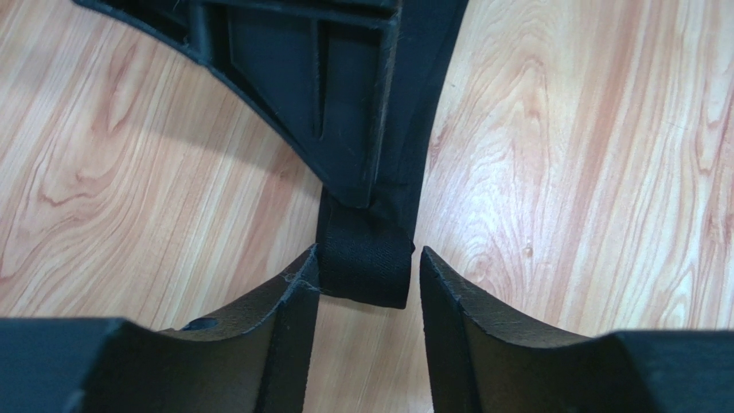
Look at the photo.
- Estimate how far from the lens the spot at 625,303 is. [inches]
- Approx. 7 in.
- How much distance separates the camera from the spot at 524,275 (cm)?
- Approx. 17 cm.
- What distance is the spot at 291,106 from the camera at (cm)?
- Approx. 14 cm.
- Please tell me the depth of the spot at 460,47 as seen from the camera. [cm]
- Approx. 19 cm.
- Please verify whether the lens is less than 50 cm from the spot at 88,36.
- Yes.
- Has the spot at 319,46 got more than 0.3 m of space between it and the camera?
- No.
